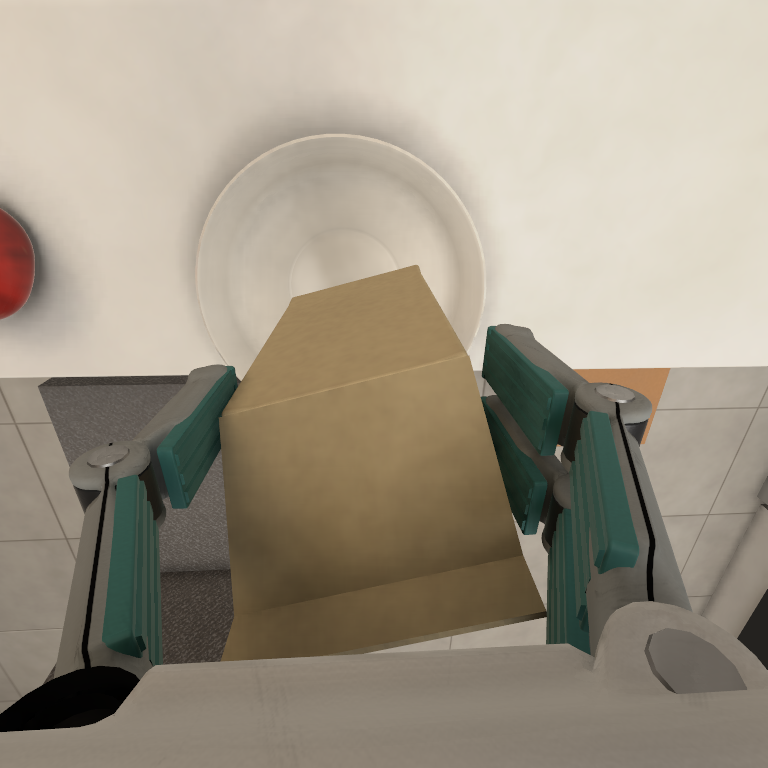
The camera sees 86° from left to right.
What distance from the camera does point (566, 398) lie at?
0.304 feet

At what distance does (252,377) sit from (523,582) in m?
0.099

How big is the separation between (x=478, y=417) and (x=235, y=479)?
6.7 cm

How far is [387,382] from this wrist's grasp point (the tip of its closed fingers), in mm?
20

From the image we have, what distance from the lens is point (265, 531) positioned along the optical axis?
0.107 metres

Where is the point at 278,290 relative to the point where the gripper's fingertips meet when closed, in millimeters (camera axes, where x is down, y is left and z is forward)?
(-79, 74, 186)

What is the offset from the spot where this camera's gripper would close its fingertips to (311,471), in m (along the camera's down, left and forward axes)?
(0.016, 0.012, -0.021)

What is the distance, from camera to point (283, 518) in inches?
4.21

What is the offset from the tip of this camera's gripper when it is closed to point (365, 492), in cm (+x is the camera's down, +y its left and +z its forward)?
(2.1, -0.2, -2.4)

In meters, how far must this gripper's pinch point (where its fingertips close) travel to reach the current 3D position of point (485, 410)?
0.043

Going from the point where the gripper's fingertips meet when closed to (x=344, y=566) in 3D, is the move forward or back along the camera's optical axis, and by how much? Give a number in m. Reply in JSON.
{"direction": "back", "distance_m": 0.028}

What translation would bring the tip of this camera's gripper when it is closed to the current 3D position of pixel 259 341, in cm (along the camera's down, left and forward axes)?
(-4.0, 9.1, 19.4)

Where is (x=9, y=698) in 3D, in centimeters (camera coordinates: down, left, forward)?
(131.8, 157.0, 172.4)

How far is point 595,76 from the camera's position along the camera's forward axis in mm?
277

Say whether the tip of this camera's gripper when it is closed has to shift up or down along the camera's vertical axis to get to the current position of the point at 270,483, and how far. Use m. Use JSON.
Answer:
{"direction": "down", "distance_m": 0.020}

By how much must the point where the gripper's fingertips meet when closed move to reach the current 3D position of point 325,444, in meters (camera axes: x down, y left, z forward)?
(0.009, 0.009, -0.019)

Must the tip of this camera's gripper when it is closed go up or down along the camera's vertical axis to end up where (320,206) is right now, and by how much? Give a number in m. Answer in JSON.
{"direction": "up", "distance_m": 0.132}

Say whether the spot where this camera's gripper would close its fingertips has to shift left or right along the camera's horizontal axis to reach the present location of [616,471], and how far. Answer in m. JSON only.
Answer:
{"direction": "right", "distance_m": 0.044}

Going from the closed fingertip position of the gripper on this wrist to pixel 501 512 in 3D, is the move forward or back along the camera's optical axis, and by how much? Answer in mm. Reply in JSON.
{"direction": "back", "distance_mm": 30}

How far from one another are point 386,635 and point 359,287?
0.164 meters
